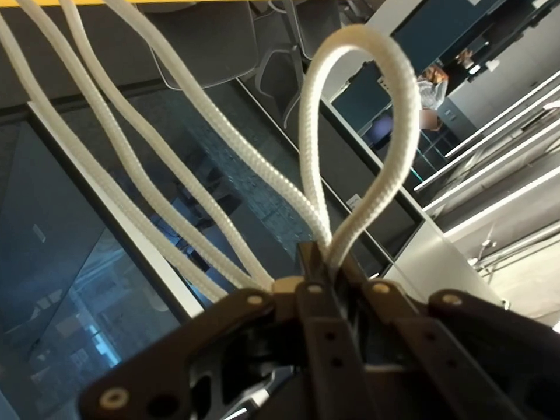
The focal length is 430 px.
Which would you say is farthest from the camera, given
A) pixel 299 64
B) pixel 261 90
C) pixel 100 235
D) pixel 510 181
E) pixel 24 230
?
pixel 510 181

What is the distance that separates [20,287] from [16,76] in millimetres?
1991

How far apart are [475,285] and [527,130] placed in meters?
3.561

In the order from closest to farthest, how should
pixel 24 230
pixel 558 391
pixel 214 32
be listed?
pixel 558 391
pixel 214 32
pixel 24 230

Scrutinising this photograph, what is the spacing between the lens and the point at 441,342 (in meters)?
0.098

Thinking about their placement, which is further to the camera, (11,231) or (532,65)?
(532,65)

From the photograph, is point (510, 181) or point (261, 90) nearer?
point (261, 90)

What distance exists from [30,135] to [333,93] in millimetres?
3112

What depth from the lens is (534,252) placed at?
4.620 metres

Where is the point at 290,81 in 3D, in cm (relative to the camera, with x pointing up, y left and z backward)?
(63.5, -5.0, -213.5)

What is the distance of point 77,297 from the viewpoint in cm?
306.2

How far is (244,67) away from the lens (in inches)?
54.10

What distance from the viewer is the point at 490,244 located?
209.18 inches

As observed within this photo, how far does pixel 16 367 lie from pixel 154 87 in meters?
2.823

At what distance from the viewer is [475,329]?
0.115 m

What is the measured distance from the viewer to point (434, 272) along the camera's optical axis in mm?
4275

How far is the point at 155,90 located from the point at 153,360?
10.706ft

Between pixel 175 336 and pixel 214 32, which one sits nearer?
pixel 175 336

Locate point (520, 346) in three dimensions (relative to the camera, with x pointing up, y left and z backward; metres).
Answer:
(-0.033, -0.057, -0.107)

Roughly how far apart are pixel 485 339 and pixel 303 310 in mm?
47

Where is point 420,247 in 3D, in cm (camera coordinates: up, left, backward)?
(-36.9, -136.3, -430.9)

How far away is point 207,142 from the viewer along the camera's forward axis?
3.787 metres

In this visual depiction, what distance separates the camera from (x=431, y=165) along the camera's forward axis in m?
7.211
